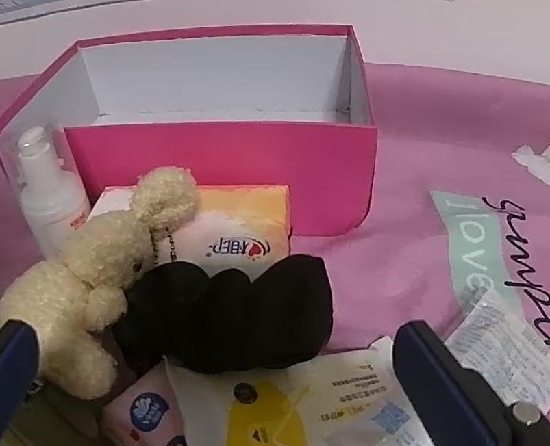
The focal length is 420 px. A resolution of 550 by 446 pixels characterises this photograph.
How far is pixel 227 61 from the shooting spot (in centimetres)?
38.5

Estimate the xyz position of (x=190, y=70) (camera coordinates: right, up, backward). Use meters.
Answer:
(-0.081, 0.152, -0.395)

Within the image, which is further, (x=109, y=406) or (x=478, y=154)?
(x=478, y=154)

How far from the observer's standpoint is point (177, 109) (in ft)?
1.411

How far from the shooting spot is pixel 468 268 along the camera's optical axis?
27.1 centimetres

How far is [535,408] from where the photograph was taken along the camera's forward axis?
2.69 inches

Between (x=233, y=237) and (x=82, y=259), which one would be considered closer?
(x=82, y=259)

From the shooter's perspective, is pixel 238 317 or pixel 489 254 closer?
pixel 238 317

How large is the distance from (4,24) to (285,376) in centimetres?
54.1

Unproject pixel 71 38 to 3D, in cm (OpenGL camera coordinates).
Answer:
(-24.2, 22.6, -43.4)

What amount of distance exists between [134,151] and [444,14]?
0.339m

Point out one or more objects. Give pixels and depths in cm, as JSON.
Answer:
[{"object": "pink box", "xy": [223, 167], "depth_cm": 26.1}]

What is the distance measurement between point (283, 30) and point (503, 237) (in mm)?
260

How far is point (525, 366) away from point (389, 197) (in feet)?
0.573

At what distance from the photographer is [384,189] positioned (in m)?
0.341

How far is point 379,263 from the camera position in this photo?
0.278m

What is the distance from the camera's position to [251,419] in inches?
6.30

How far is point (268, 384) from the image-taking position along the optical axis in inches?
6.97
